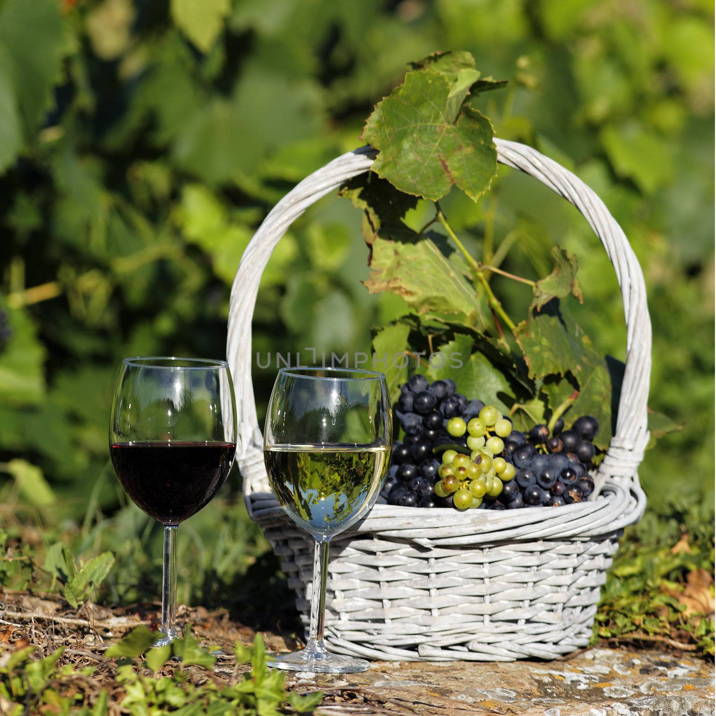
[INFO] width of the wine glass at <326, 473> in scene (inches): 2.9
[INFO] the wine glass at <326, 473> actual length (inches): 7.4
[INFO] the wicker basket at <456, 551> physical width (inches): 10.3
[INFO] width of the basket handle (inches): 11.6
